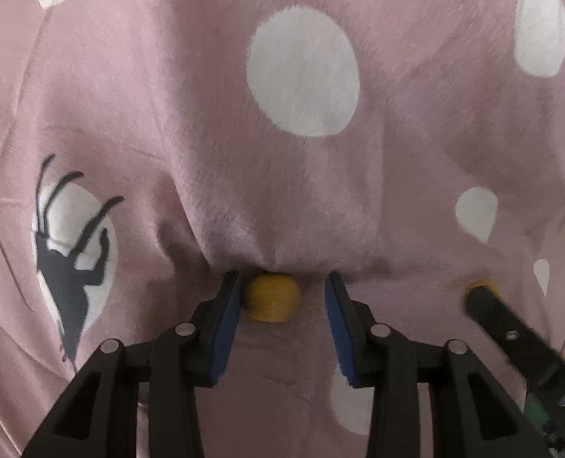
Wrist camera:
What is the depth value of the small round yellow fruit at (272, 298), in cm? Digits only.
11.4
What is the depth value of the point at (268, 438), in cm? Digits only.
10.6
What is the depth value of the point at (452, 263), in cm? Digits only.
13.8
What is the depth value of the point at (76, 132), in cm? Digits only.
9.1
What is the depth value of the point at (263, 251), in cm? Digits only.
11.1
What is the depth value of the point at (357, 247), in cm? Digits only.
12.1
